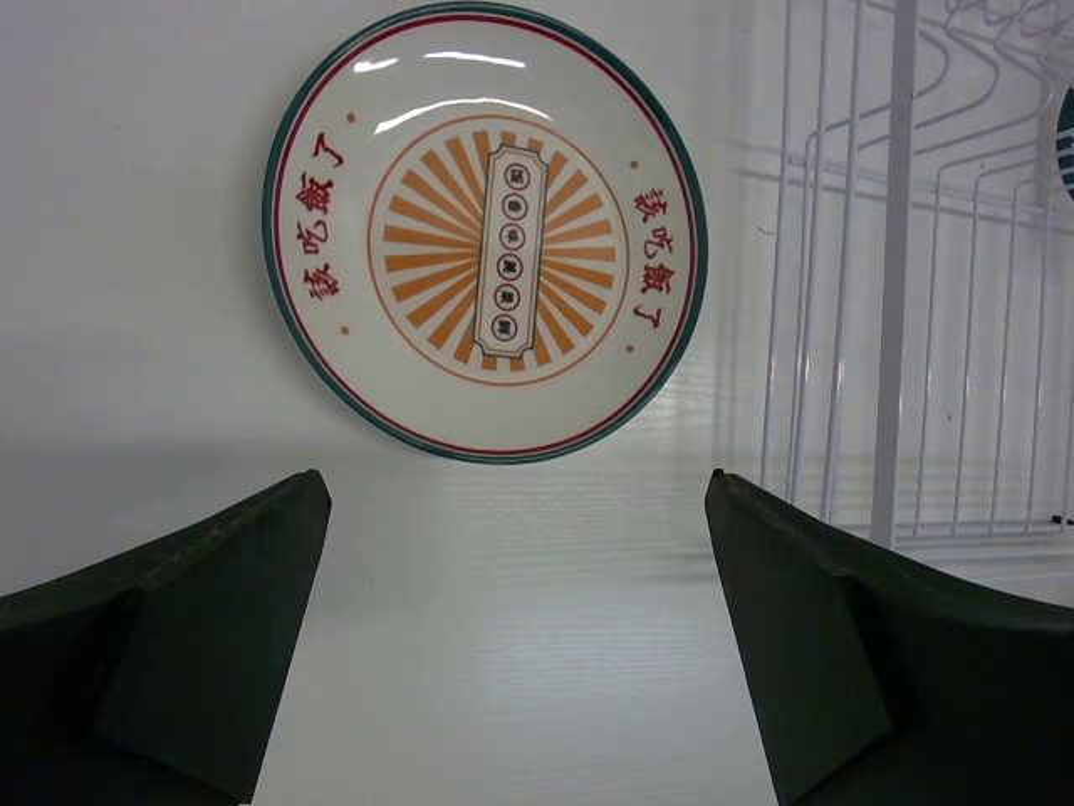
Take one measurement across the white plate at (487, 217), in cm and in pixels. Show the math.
Physical span ≈ 19.7 cm
Edges: (264, 231), (703, 231)
Span in the image = 703 - 264 = 439 px
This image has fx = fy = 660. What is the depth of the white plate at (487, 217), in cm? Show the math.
Distance = focal length * physical span / span in the image = 660 * 19.7 / 439 = 29.6 cm
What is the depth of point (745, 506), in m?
0.119
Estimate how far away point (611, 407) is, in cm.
30.8
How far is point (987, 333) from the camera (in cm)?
41.0
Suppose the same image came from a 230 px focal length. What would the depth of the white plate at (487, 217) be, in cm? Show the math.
Distance = focal length * physical span / span in the image = 230 * 19.7 / 439 = 10.3 cm
